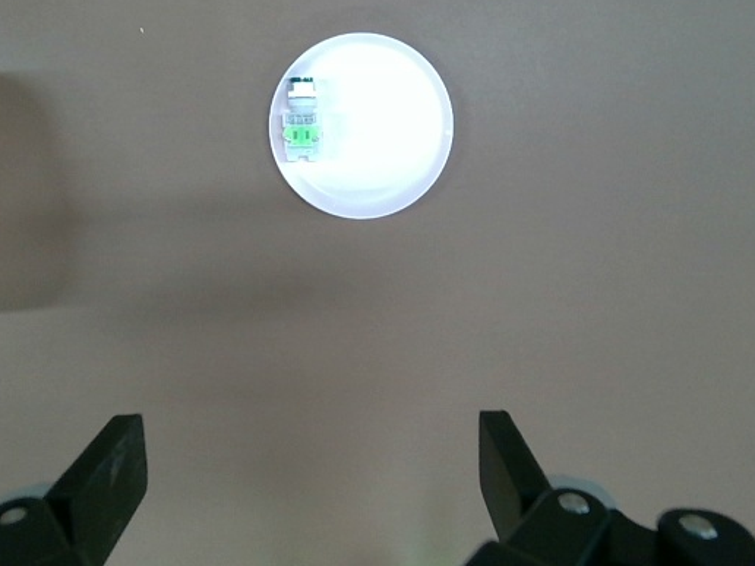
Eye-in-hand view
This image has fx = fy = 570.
Would lining up on the white plate at x=384, y=104 mean heading right? Answer: Yes.
Estimate how much forward motion is left before the fingertips come level with the white plate at x=384, y=104. In m, please. Answer: About 0.428 m.
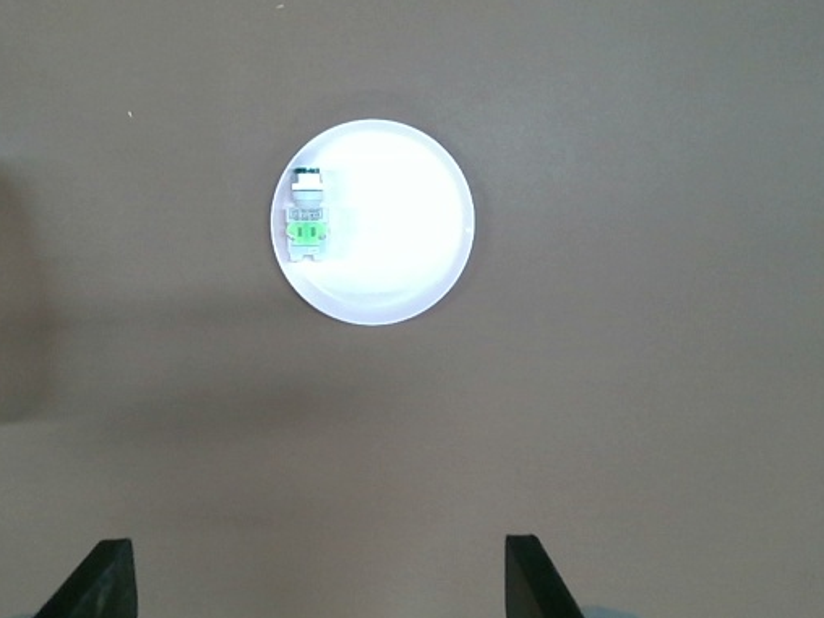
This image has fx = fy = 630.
Would lining up on the white plate at x=399, y=208 mean heading right? Answer: Yes.
Estimate how much forward motion is left before the fingertips come level with the white plate at x=399, y=208. In m, please. Answer: About 0.430 m.
